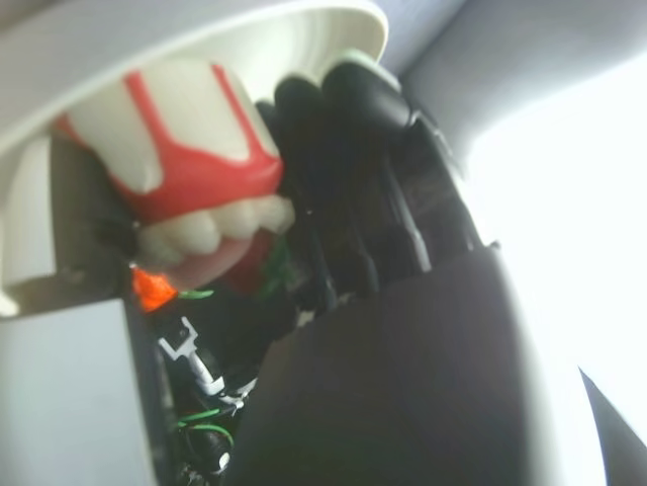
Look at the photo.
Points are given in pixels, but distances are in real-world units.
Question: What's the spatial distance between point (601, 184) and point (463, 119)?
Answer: around 7.0 inches

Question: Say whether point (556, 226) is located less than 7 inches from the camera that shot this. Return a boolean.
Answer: false

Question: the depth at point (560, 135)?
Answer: around 12.4 inches

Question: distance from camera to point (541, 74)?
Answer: around 11.6 inches

